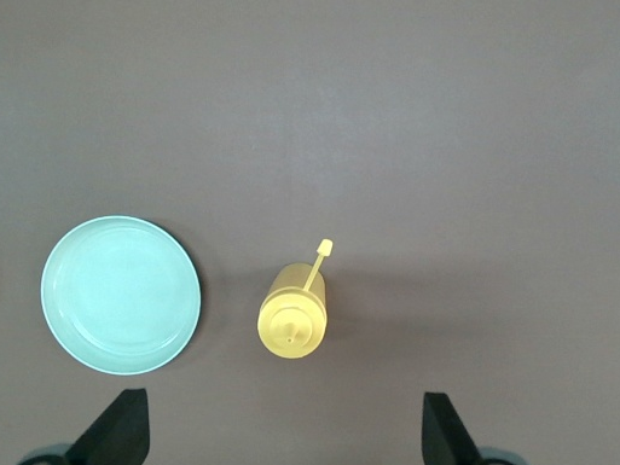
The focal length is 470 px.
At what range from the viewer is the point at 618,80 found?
0.543 metres

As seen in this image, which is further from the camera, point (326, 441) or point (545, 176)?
point (326, 441)

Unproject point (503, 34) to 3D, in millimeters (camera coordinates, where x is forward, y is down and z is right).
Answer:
(546, -235, 229)

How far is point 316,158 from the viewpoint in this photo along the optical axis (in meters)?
0.570

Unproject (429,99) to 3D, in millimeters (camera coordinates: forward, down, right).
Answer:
(557, -159, 144)

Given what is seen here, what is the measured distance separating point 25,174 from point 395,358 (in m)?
0.519

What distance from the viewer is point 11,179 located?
0.592 m

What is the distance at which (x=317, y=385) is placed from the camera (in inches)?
23.51

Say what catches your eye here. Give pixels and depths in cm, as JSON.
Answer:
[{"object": "yellow squeeze bottle", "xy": [291, 324], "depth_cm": 41.2}, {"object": "mint green plate", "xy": [121, 294], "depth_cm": 59.0}]

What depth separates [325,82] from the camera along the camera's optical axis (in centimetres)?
56.1

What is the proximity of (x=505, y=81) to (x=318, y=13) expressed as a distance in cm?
23.7

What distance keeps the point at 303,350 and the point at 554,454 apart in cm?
40.5

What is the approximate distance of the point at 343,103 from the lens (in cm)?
56.3

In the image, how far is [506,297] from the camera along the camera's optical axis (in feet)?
1.882

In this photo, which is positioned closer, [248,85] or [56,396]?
[248,85]

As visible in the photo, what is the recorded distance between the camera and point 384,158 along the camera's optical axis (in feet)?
1.856

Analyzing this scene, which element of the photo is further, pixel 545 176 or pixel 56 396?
pixel 56 396

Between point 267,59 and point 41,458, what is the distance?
1.701ft
